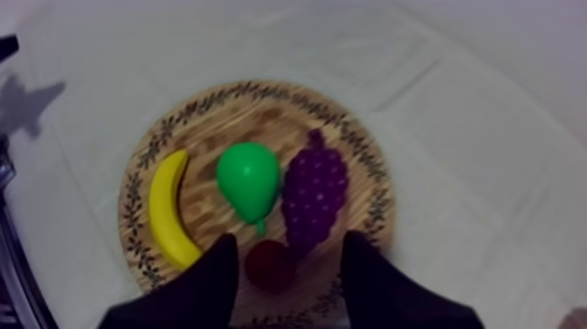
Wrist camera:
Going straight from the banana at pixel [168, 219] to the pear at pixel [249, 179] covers 9 cm.
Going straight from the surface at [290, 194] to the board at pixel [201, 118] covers 16 cm.
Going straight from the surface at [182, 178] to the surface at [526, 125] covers 47 cm.
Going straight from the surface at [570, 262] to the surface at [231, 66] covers 53 cm.
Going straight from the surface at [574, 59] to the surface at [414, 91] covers 39 cm.
